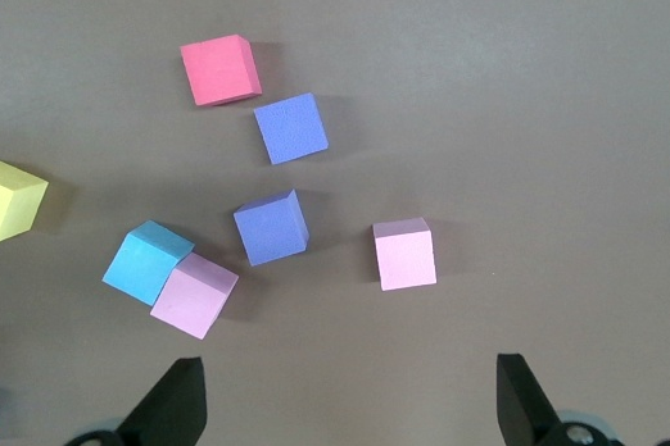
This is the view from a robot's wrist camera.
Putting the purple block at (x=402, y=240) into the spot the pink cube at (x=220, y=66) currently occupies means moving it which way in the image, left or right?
left
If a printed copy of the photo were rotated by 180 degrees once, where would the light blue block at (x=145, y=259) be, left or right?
right
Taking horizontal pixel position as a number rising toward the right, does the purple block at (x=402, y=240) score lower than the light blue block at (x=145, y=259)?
no
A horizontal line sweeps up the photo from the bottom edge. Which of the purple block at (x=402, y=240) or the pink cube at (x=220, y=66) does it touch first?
the purple block
